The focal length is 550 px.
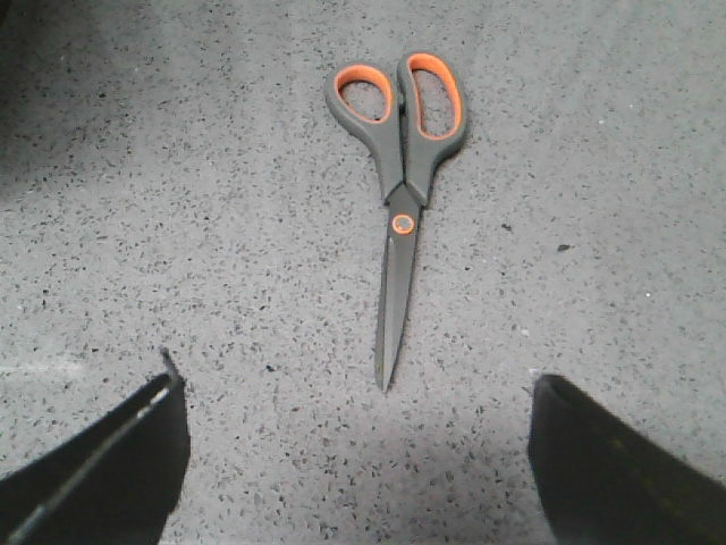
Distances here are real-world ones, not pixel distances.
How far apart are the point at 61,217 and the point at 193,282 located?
7.1cm

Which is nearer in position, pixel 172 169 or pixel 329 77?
pixel 172 169

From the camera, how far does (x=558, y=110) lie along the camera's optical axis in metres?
0.326

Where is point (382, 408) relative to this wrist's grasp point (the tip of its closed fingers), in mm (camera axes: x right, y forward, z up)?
(6, 116, -30)

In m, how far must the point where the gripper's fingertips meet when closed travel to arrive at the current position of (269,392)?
0.125

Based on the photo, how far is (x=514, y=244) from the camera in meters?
0.279

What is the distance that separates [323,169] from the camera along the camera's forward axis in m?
0.290

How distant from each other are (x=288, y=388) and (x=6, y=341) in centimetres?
11.9

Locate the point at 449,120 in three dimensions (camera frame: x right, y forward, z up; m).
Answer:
(0.047, 0.313, 0.079)

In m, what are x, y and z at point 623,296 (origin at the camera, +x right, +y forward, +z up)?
(0.124, 0.270, -0.018)

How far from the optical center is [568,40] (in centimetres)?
35.6

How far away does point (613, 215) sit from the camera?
293mm

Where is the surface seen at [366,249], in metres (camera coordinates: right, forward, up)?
(0.000, 0.270, 0.006)

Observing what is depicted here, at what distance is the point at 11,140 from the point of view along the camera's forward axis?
0.921 feet

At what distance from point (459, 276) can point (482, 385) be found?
0.053m

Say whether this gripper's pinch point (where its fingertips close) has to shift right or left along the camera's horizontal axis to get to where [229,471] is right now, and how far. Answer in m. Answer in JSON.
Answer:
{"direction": "left", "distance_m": 0.054}

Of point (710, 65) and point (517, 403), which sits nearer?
point (517, 403)

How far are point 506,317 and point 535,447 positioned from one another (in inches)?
6.02

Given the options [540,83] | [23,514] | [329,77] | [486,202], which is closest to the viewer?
[23,514]

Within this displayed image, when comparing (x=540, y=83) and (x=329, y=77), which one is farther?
(x=540, y=83)

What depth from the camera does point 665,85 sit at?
0.345m

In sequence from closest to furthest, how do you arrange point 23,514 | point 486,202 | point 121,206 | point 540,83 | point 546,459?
1. point 23,514
2. point 546,459
3. point 121,206
4. point 486,202
5. point 540,83

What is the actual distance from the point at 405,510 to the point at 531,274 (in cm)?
12.4

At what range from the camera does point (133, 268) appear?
253mm

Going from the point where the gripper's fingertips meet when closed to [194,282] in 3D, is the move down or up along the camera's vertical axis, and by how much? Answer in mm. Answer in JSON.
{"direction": "up", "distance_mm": 22}

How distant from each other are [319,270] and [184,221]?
7.0 centimetres

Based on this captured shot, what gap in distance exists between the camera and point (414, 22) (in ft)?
1.152
